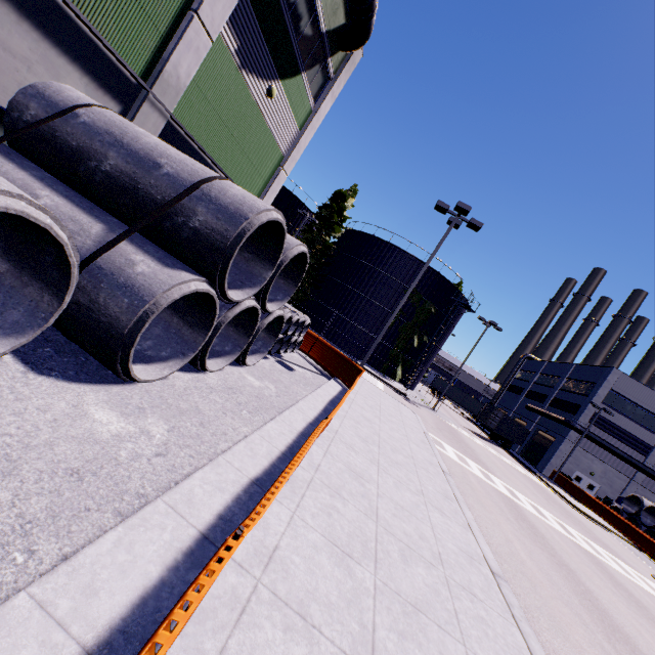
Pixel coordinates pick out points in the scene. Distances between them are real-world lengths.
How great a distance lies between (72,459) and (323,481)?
11.9 ft

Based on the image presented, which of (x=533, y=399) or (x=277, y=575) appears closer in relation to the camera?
(x=277, y=575)

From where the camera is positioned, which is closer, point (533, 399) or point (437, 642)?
point (437, 642)

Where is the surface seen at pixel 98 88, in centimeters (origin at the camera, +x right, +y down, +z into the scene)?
(-575, -601, 823)

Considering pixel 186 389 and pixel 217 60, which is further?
pixel 217 60

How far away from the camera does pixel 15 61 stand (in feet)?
22.1

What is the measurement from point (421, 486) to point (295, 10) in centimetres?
1688

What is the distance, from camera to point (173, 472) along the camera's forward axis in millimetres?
3920

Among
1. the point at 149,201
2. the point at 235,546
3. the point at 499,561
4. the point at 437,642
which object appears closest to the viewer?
the point at 235,546

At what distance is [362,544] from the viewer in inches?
179

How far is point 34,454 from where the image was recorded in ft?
10.1

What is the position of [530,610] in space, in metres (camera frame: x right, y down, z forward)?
(3.89, 5.42, 6.27)

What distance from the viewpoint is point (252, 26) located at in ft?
36.1

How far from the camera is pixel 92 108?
6398 millimetres

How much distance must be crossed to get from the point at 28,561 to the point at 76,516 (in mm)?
479

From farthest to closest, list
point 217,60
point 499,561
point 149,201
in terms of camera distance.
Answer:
point 217,60 → point 499,561 → point 149,201

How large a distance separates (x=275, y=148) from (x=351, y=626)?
1738cm

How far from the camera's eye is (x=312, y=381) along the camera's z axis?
41.8 feet

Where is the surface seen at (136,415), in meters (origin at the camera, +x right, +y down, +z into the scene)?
(-2.62, 1.20, 4.50)

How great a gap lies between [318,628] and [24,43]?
11.1 meters

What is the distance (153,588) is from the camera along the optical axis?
247 cm

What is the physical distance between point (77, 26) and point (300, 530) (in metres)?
11.0

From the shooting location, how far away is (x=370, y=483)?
6.63m
